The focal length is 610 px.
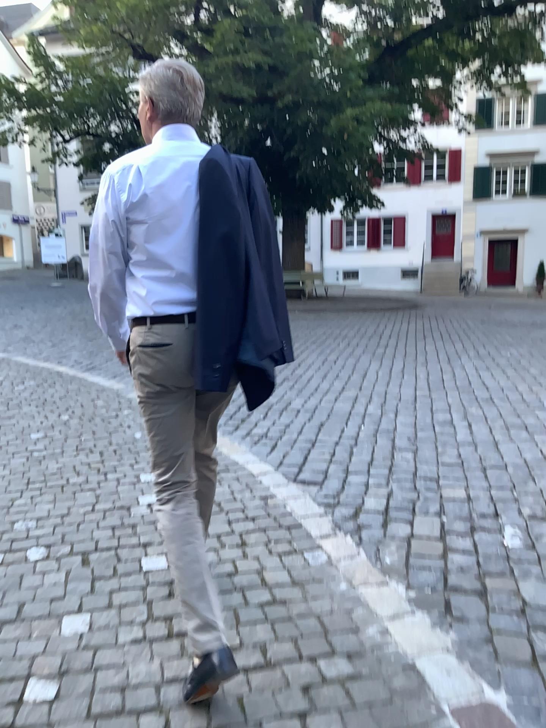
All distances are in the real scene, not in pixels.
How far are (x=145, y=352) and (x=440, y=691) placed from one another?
4.36 ft

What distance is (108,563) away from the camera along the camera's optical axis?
8.23ft

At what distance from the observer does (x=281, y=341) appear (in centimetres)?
173

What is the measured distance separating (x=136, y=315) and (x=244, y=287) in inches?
13.1

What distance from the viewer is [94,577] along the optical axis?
2.40 metres

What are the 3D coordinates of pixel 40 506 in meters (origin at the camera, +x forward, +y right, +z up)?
(3.06, -1.17, -0.75)

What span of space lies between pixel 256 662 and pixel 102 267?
1.30 meters

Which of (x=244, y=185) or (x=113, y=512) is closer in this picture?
(x=244, y=185)

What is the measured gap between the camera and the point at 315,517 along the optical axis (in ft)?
9.78

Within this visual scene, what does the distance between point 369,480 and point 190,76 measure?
2371 millimetres

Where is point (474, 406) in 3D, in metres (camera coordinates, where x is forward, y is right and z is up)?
(4.84, 1.62, -0.40)

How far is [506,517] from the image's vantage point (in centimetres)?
293

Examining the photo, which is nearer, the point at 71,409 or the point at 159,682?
the point at 159,682

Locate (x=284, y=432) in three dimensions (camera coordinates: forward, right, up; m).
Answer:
(4.40, 0.09, -0.55)

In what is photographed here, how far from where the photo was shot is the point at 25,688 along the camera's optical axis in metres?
1.78

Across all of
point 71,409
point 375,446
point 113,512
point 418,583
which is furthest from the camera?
point 71,409

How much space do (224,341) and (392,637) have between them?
3.86ft

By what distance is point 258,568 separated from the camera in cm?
248

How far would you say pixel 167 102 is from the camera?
5.86 ft

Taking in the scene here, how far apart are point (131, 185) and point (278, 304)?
1.77 feet

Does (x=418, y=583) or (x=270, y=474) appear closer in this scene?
(x=418, y=583)

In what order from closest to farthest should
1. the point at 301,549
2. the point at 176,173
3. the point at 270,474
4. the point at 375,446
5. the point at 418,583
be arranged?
the point at 176,173
the point at 418,583
the point at 301,549
the point at 270,474
the point at 375,446

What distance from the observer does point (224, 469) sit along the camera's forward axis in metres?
3.60
